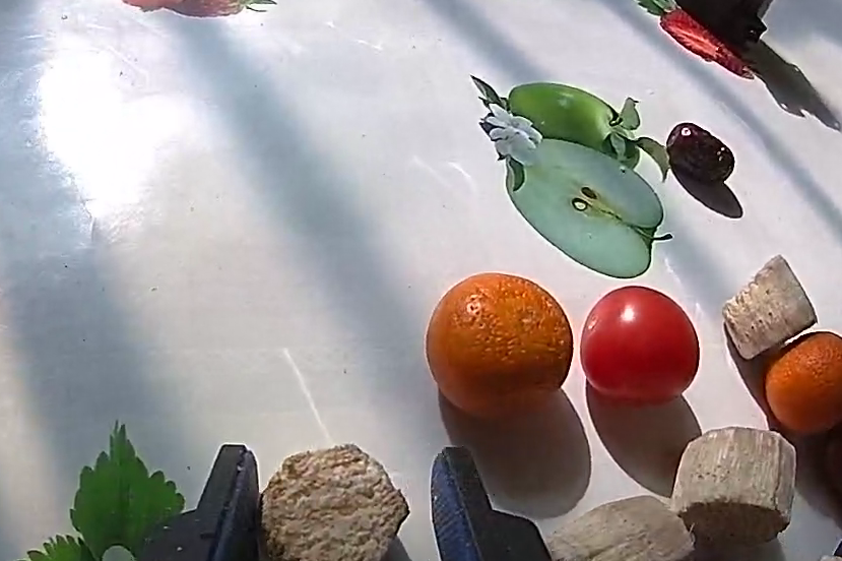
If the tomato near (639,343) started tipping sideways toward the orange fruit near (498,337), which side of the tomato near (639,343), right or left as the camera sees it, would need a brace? left
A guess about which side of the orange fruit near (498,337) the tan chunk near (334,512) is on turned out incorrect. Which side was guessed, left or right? right
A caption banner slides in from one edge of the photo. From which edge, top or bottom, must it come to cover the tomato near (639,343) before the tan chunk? top
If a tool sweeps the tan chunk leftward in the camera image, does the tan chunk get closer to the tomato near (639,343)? no
